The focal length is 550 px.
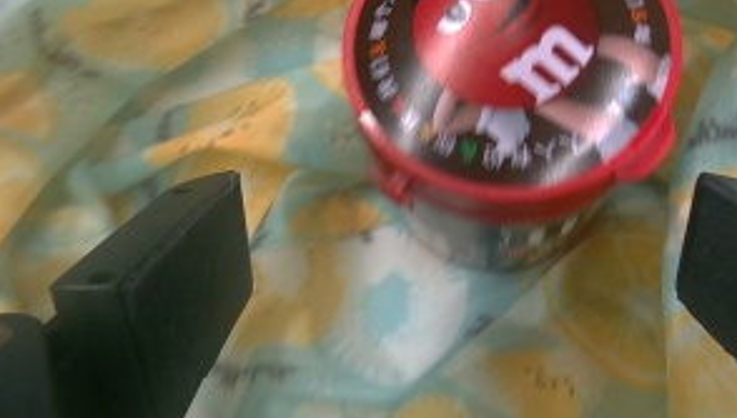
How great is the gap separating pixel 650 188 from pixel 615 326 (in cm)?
4.0

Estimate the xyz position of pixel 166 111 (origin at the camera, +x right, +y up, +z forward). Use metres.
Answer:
(-0.064, 0.032, 0.184)

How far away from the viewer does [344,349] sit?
0.155 meters

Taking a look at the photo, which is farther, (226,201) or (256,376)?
(256,376)

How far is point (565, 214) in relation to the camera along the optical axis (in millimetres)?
100

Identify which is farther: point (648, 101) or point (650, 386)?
point (650, 386)

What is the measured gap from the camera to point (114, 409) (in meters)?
0.073

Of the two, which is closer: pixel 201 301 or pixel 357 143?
pixel 201 301

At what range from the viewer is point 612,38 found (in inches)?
3.75

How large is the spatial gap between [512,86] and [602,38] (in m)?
0.019

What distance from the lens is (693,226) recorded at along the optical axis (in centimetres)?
8.8

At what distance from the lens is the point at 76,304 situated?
0.069 metres

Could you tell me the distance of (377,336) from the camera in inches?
6.23

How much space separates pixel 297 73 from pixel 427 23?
0.256ft

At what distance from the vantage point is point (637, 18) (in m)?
0.096

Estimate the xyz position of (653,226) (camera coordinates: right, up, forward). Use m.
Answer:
(0.077, -0.005, 0.139)

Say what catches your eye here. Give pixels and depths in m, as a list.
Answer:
- crumpled cloth bag [374,394]: 0.149 m
- small round tub [510,78]: 0.096 m

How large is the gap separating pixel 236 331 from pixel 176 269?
0.064 meters
